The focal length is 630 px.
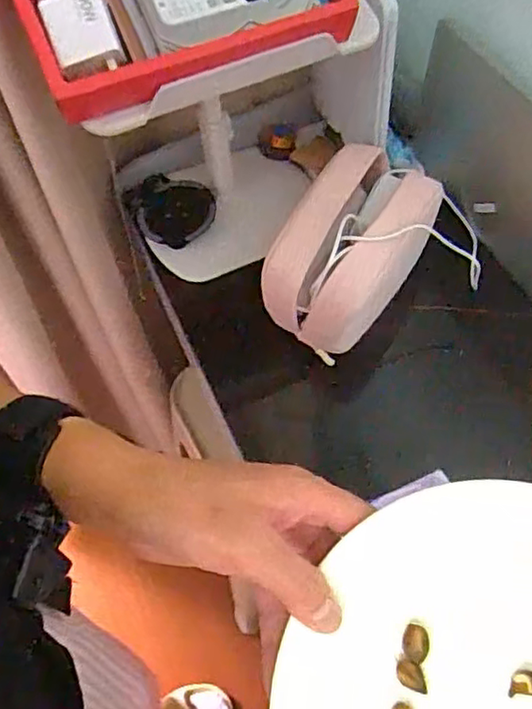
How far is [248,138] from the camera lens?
32.96 inches

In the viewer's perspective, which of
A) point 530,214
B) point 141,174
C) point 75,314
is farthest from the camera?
point 75,314

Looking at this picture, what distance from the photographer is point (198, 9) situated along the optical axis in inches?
19.69

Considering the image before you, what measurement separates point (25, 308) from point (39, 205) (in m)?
0.18

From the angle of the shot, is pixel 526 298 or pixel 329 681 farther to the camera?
pixel 526 298

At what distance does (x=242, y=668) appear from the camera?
1222 mm

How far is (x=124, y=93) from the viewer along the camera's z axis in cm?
49.5

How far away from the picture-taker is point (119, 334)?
905 mm

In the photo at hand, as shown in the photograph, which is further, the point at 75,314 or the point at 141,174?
the point at 75,314

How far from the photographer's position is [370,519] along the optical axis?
307 mm

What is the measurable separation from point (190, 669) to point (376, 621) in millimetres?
1030

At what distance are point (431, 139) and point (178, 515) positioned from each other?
2.052 ft

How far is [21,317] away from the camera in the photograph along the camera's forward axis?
0.85m

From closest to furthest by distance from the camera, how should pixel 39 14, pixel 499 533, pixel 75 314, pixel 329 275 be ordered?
pixel 499 533, pixel 39 14, pixel 329 275, pixel 75 314

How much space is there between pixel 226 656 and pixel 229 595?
4.11 inches

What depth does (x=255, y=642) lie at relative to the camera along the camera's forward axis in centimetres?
124.2

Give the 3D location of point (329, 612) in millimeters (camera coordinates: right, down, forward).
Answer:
(30, 117, 298)

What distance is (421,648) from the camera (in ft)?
1.02

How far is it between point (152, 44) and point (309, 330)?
0.31 m

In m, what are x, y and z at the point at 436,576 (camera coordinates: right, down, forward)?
(0.083, 0.107, 0.312)

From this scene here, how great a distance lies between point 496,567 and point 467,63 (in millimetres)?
580

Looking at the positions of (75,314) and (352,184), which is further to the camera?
(75,314)

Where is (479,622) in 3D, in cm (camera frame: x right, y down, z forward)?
(10.3, 12.8, 30.9)
